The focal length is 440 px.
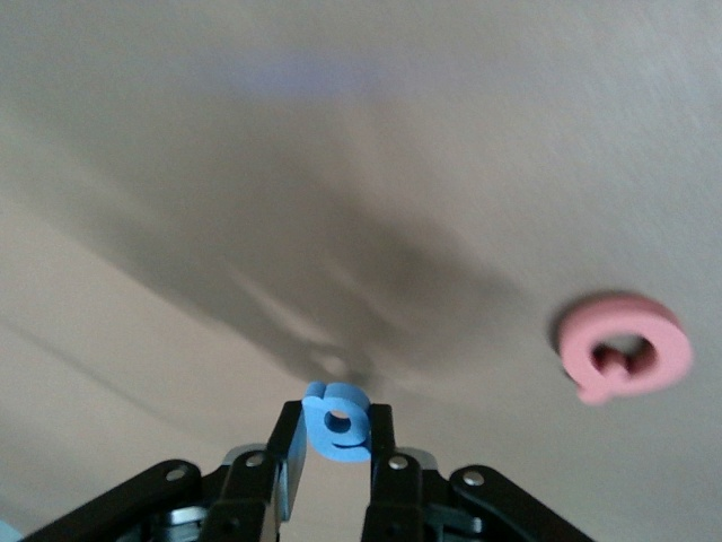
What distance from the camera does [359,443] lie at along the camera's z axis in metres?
0.153

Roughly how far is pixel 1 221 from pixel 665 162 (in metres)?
0.230

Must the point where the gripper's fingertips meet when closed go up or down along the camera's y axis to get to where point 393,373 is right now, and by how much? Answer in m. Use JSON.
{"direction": "up", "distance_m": 0.025}

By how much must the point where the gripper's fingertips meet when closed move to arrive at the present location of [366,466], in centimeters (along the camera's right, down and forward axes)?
(1.1, 3.1, 4.8)

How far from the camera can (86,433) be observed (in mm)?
280

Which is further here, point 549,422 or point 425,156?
point 549,422

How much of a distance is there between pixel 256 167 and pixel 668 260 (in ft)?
0.378

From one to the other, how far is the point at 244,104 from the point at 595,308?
0.113 m

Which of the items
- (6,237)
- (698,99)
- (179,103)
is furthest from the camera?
(6,237)

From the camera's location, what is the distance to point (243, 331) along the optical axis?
0.176 meters

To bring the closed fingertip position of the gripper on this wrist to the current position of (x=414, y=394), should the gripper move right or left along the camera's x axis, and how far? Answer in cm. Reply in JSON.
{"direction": "right", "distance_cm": 3.0}

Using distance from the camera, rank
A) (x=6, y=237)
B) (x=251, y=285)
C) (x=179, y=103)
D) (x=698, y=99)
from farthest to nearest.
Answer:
(x=6, y=237)
(x=251, y=285)
(x=179, y=103)
(x=698, y=99)

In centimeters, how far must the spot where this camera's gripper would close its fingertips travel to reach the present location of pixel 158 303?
9.2

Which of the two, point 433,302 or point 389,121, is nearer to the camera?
point 389,121

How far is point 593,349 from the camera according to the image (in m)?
0.134

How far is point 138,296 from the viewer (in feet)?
0.593

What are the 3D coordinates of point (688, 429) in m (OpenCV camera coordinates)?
(0.108, 0.051, 0.144)

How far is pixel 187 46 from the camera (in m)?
0.113

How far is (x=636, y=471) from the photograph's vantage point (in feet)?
0.534

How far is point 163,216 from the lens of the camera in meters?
0.151

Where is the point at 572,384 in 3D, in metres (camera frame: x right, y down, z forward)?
(0.070, 0.036, 0.146)

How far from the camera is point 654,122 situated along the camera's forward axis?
0.095m

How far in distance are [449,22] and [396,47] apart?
13mm

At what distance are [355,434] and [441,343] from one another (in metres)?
0.043

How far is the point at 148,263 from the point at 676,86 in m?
0.170

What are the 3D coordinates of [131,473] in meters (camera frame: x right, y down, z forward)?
(-0.162, 0.138, 0.302)

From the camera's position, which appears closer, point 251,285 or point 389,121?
point 389,121
